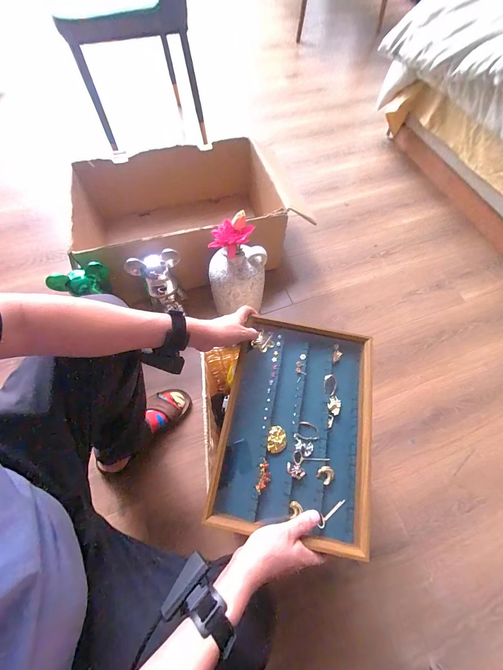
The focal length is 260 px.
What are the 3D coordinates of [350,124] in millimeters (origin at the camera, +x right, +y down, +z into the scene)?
(538, -1146, 1437)

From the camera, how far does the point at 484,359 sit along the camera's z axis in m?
0.873

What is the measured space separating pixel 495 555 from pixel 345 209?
1.215 meters

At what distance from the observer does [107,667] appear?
35.4cm

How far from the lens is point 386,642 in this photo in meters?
0.586

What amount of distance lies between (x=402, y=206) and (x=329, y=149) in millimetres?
471

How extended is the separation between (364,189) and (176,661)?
147.7 cm

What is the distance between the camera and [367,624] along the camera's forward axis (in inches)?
23.87

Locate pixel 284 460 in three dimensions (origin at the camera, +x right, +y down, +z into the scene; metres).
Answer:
(0.056, 0.214, 0.449)

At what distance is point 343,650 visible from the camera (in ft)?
1.944

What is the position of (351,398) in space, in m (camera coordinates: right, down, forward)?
(0.188, 0.119, 0.499)

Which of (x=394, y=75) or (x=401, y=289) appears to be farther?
(x=394, y=75)

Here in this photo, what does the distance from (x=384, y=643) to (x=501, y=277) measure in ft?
3.988

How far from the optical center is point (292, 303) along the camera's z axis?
0.946 metres

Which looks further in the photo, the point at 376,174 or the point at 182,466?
the point at 376,174

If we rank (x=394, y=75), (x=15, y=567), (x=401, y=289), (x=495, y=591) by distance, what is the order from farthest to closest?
1. (x=394, y=75)
2. (x=401, y=289)
3. (x=495, y=591)
4. (x=15, y=567)

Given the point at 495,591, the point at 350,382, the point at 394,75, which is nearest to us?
the point at 350,382

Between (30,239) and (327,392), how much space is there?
1151mm

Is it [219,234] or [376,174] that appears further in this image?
[376,174]

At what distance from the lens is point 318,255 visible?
1.060m

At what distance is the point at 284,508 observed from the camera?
0.424 meters

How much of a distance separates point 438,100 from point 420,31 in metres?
0.230

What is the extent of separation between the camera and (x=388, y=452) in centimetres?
74.2
